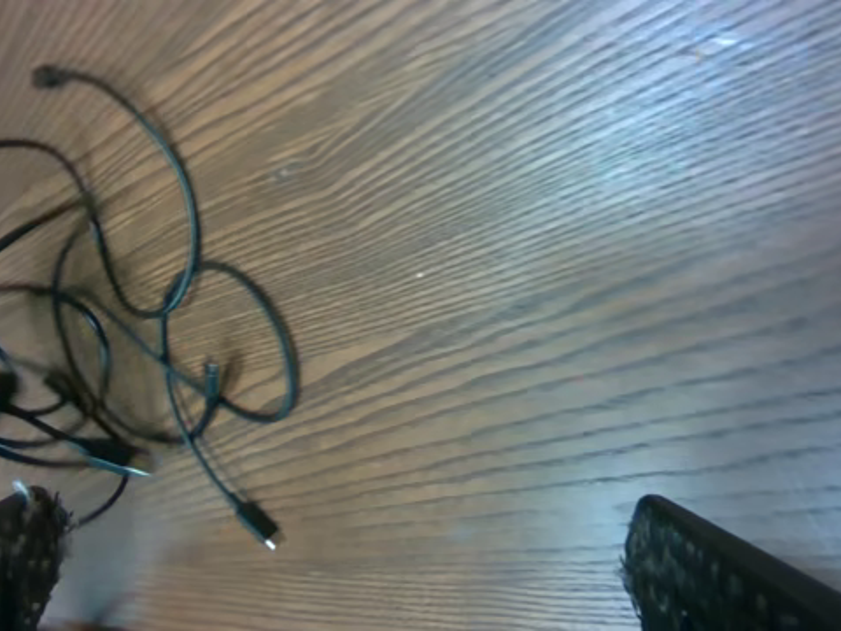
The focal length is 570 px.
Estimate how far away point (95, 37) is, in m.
0.315
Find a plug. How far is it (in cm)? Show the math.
Pixel: (251, 516)
Edges: (238, 503), (277, 542)
Apparent size = √((277 − 238)² + (542 − 503)²) = 55 px
Real size ≈ 3.3 cm
Distance from the camera = focal length × real size ÷ apparent size = 570 × 3.3 ÷ 55 = 34.2 cm
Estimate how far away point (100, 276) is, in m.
0.366
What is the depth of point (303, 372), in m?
0.287
